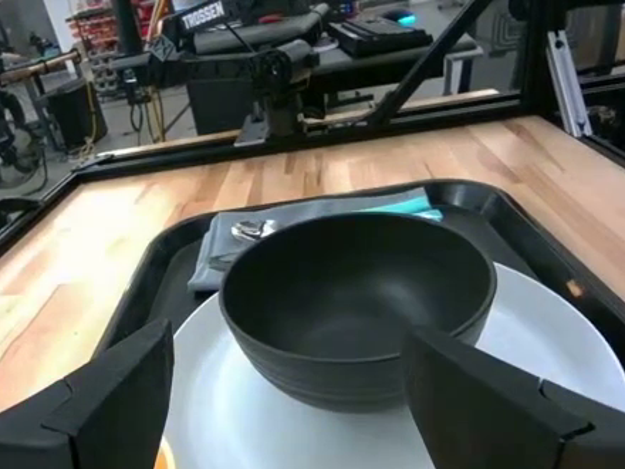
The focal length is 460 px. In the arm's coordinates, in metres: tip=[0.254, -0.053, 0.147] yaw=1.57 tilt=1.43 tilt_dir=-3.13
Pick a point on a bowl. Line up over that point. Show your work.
Bowl: pixel (355, 304)
Where the gripper would land: below the image
Error right in the image: about 0.052 m
Error up in the image: about 0.193 m
Image right, in the arm's axes = (cos(yaw), sin(yaw)) = (cos(1.57), sin(1.57)) = (0.001, 1.000)
Image up, in the arm's axes = (-sin(yaw), cos(yaw)) = (-1.000, 0.001)
Move = error right * image right + error up * image up = 0.052 * (0.001, 1.000) + 0.193 * (-1.000, 0.001) = (-0.193, 0.052) m
Target = tip + move = (0.254, -0.053) + (-0.193, 0.052) = (0.061, -0.001) m
Distance to move = sqrt((-0.193)^2 + 0.052^2) = 0.200 m
Lined up before moving (within 0.02 m)? 0.200 >= 0.02, so no
